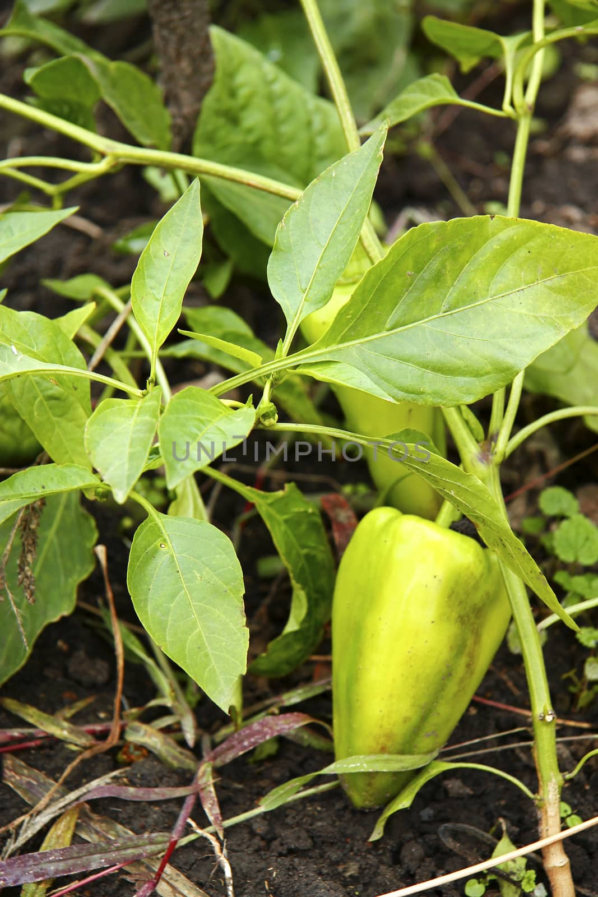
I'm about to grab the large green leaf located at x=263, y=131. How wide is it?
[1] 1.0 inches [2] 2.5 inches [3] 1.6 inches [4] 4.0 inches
2
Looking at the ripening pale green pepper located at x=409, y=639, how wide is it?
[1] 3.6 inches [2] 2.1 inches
2
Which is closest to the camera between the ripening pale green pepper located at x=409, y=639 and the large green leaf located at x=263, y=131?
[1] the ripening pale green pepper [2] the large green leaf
1
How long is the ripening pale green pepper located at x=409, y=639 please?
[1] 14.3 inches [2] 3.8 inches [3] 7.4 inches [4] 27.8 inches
2
